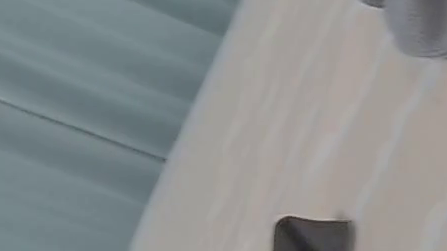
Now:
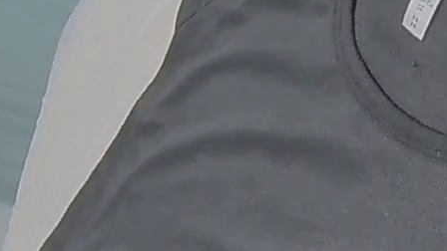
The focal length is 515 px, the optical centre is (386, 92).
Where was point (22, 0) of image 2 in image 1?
[63, 249]
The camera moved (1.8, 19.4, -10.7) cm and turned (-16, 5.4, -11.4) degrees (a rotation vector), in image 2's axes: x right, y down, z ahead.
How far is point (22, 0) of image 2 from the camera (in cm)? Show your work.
Match in image 1: (63, 249)
Lens distortion: too large to triangulate
Depth ≈ 156.9 cm
